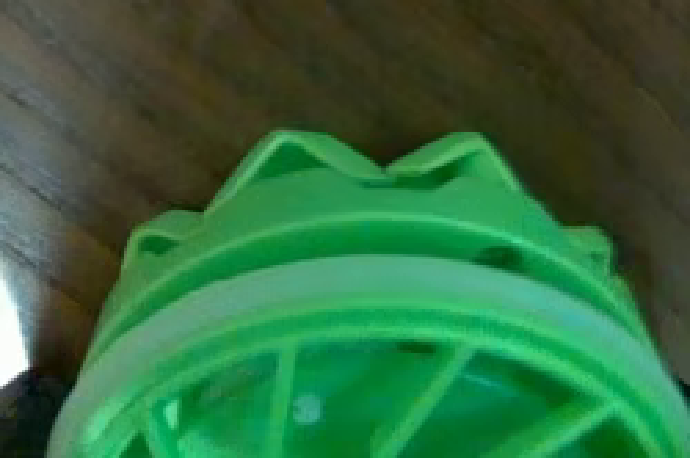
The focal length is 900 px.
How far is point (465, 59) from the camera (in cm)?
7.6
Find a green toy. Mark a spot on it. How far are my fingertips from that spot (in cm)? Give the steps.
Where the fingertips would meet: pixel (324, 419), depth ≈ 9.5 cm
Green toy: pixel (376, 415), depth ≈ 6.5 cm
Ahead = object depth − fingertip depth = 6.5 − 9.5 = -3.0 cm
Right of the fingertips ≈ 0.4 cm
Down from the fingertips ≈ -1.1 cm
Total distance = √(ahead² + right² + down²) = √((-3.0)² + 0.4² + (-1.1)²) = 3.2 cm
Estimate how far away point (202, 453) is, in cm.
6.8
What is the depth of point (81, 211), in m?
0.083
